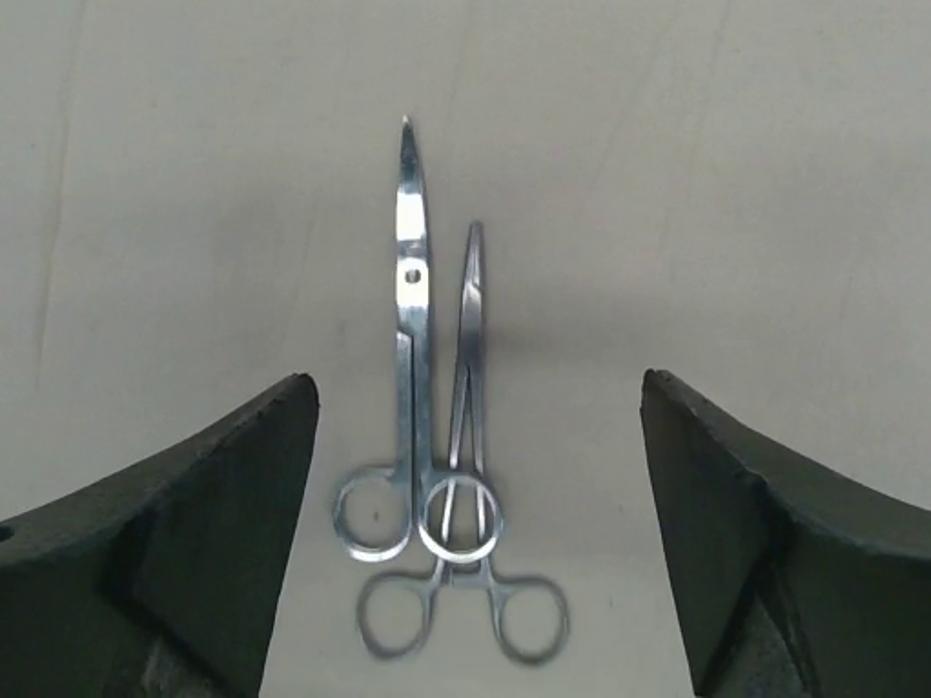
Would you say the thin metal instrument located at (478,574) is less than 17 cm from the gripper's fingertips?

Yes.

